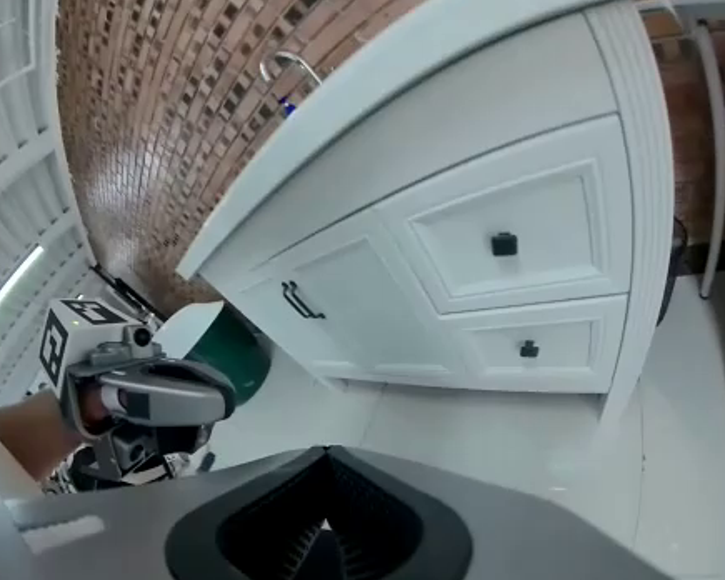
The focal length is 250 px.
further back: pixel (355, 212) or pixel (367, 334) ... Pixel (367, 334)
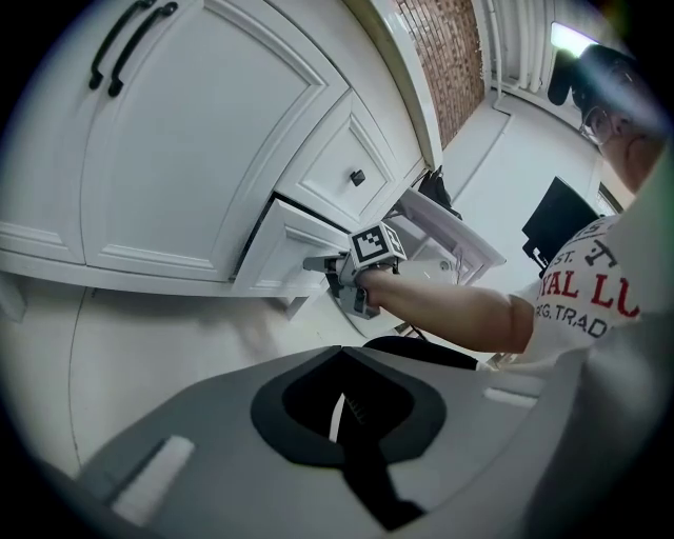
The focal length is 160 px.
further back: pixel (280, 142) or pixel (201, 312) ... Pixel (201, 312)
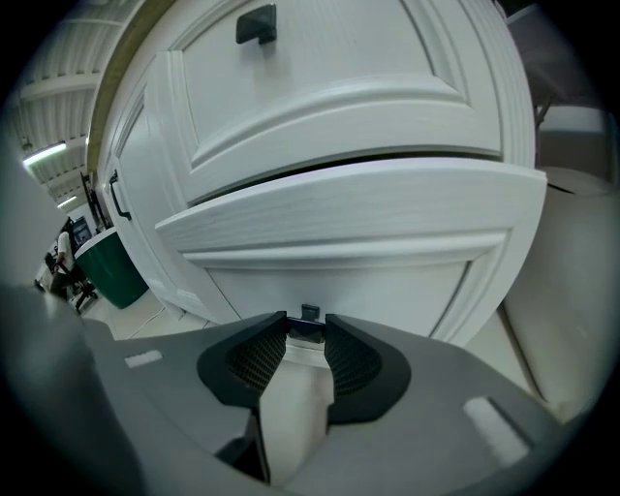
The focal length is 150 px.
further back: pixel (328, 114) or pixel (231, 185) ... Pixel (231, 185)
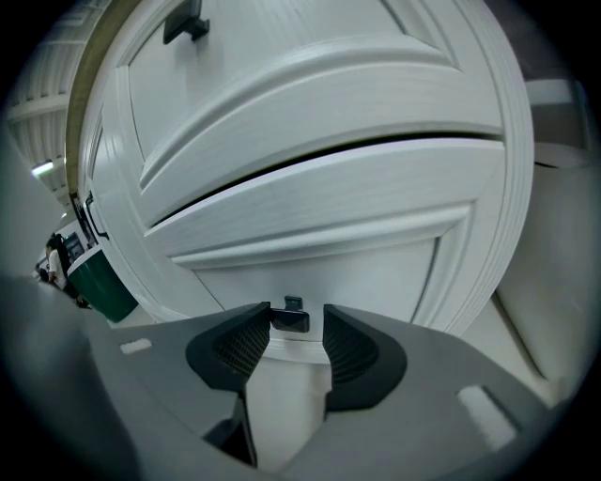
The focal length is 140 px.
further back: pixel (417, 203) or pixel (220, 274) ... Pixel (220, 274)
